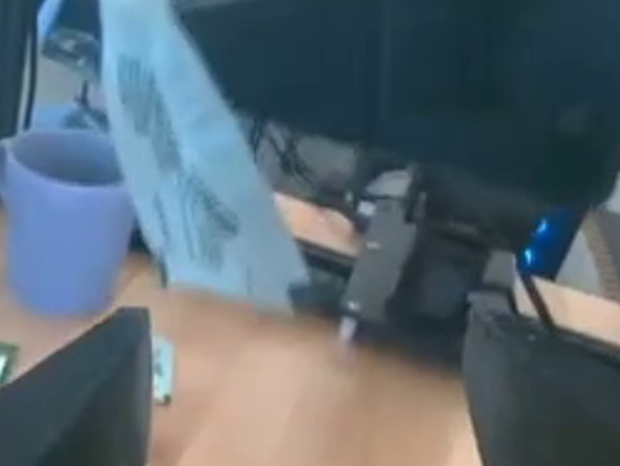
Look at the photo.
Any idea how far the surface at (8,205) is from the surface at (123,16) (millimetres)? No need to be exact. Return JSON. -> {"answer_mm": 410}
Is the surface at (8,205) less than 1000mm out from the lens? Return JSON. -> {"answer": true}
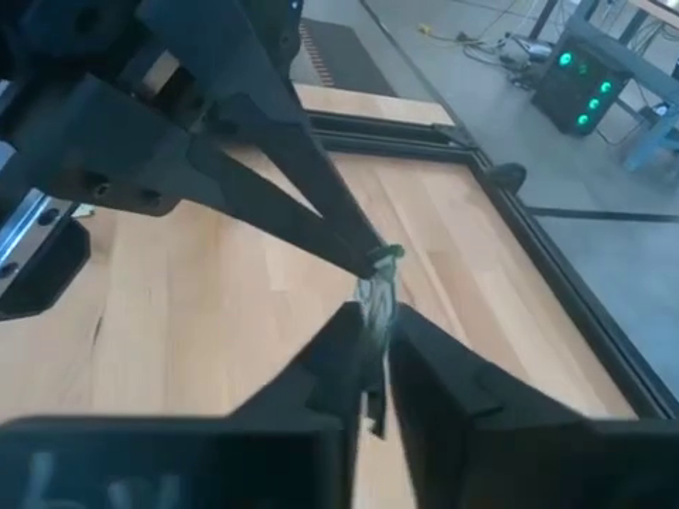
Any idea how far the surface at (509,41) is from the surface at (81,113) (millimetres)? No need to be exact. Return JSON. -> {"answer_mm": 4633}
Is the surface at (440,20) less than 10000mm out from the lens? Return JSON. -> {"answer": true}
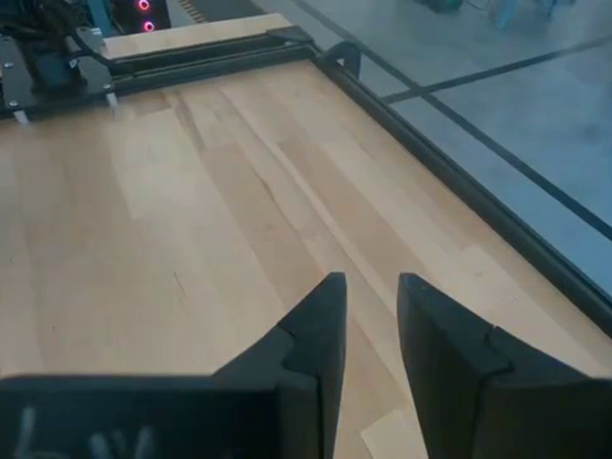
Any idea how far the surface at (423,247) is from the surface at (533,102) (millimetres)? No need to be exact. Return JSON. -> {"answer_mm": 2366}
Is the surface at (582,148) less than 1300mm out from the lens? Return JSON. -> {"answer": false}
